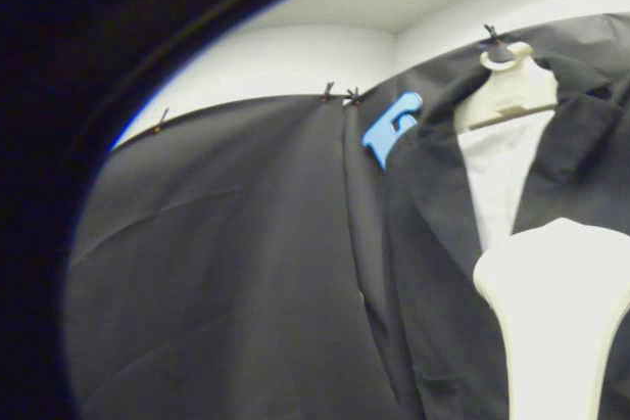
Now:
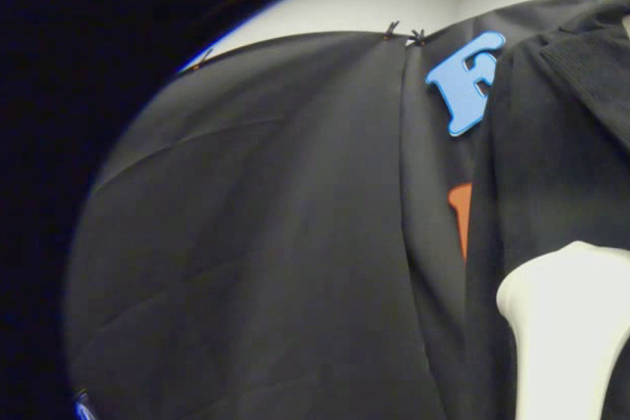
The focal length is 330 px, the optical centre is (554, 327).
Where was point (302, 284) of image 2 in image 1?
[282, 332]
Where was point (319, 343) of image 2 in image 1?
[300, 381]
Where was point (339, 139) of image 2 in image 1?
[297, 206]
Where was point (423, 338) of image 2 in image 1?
[386, 372]
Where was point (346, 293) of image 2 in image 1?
[318, 338]
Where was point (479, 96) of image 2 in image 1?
hidden
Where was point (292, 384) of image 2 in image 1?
[282, 417]
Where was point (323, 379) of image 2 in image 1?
[306, 411]
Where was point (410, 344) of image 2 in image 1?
[376, 378]
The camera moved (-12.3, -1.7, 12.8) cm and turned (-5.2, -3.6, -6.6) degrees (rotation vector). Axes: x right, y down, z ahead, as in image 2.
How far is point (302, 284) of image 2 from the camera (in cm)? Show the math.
In image 1: (282, 332)
Lens distortion: too large to triangulate
Depth ≈ 57.8 cm
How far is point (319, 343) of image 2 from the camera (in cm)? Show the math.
In image 1: (300, 381)
Lens distortion: too large to triangulate
Depth ≈ 63.8 cm
